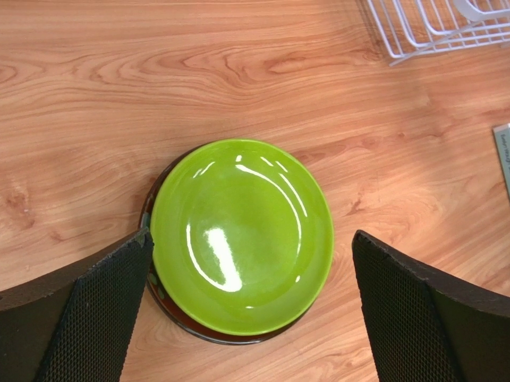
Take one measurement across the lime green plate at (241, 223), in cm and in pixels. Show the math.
Real size ≈ 14.8 cm
Opposite edges: (234, 139), (250, 334)
Apparent size = √((250 − 234)² + (334 − 139)²) = 196 px
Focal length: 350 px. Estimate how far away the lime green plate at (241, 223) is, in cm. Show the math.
Distance from the camera = focal length × real size / apparent size = 350 × 14.8 / 196 = 26.4 cm
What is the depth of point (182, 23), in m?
0.307
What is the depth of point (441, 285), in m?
0.087
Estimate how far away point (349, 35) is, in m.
0.385
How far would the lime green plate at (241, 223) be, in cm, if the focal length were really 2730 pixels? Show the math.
Distance from the camera = focal length × real size / apparent size = 2730 × 14.8 / 196 = 206.1 cm
